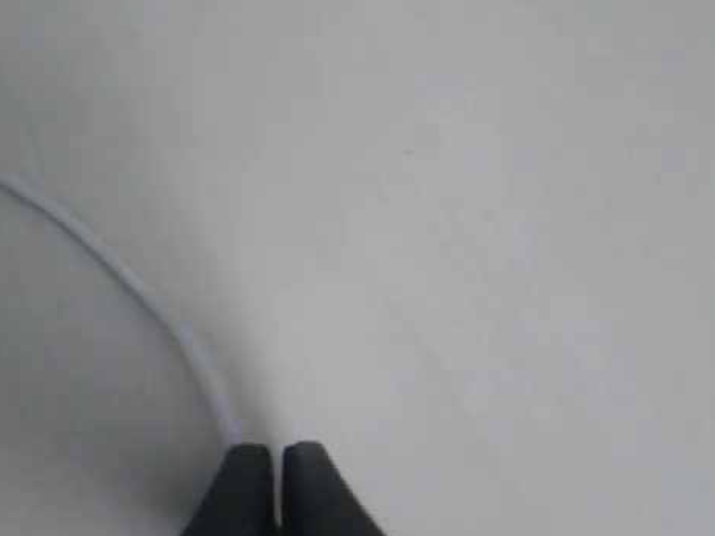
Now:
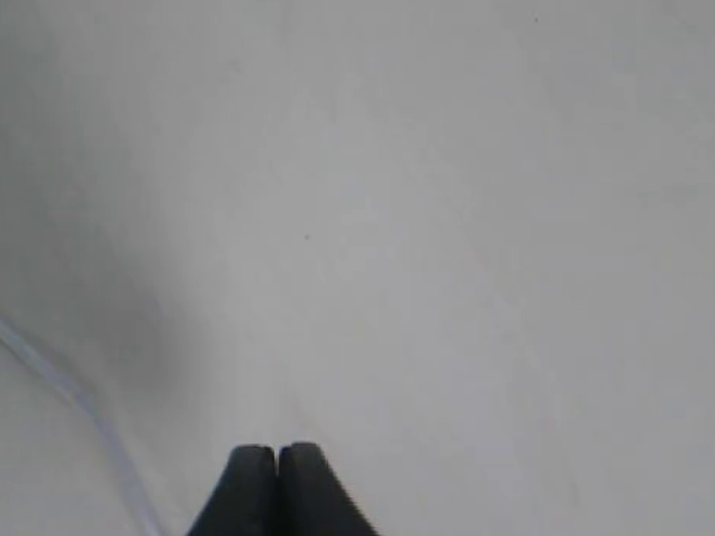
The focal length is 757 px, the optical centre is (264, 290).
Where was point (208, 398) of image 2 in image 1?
[309, 308]
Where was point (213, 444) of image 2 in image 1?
[315, 356]
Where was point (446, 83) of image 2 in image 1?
out of view
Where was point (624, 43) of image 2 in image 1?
out of view
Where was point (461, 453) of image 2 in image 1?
[577, 375]
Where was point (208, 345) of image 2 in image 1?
[308, 253]
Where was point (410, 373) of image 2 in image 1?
[522, 288]
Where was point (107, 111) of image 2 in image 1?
[197, 0]
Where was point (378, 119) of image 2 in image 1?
[486, 14]
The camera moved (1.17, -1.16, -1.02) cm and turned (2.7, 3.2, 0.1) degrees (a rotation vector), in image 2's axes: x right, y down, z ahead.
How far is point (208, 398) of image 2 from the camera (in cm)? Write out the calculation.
Match in image 1: (309, 308)
Lens distortion: small
Corrected for the turn = (309, 308) rotated by (-2.7, -3.2, -0.1) degrees = (267, 344)
Disparity in x = 267 − 208 = 59 px
Pixels from centre = 267 − 264 = 3 px
Depth = (focal length × move right − pixels from centre × move ahead) / disparity = (757 × 1.17 − 3 × (-1.02)) / 59 = (885.69 − (-3.06)) / 59 = 888.75 / 59 = 15.1 cm
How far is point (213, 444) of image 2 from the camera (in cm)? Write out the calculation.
Match in image 1: (315, 356)
Lens distortion: small
Corrected for the turn = (315, 356) rotated by (-2.7, -3.2, -0.1) degrees = (273, 392)
Disparity in x = 273 − 213 = 60 px
Pixels from centre = 273 − 264 = 9 px
Depth = (focal length × move right − pixels from centre × move ahead) / disparity = (757 × 1.17 − 9 × (-1.02)) / 60 = (885.69 − (-9.18)) / 60 = 894.87 / 60 = 14.9 cm
